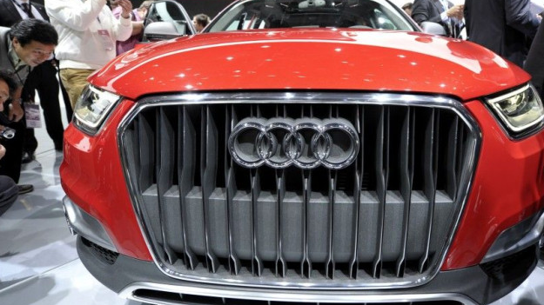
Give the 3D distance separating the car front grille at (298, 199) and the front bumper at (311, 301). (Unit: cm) 34.0 cm.
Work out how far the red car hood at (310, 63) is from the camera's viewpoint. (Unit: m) 1.545 m.
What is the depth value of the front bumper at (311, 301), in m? 1.531 m.
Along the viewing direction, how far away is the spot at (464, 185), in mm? 1484 mm.
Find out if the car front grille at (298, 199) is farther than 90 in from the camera Nope.
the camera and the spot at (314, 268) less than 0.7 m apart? Nope.
